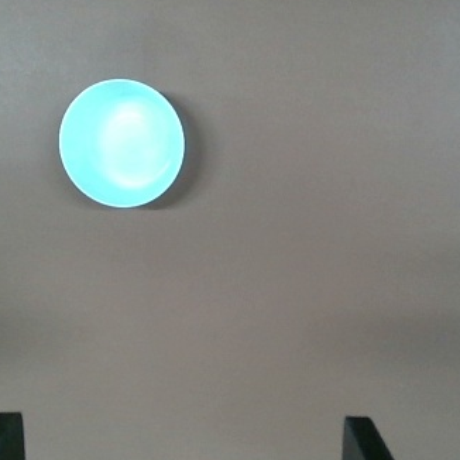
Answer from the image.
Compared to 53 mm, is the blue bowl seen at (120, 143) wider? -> yes
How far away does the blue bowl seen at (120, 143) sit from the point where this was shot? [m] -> ~0.547 m
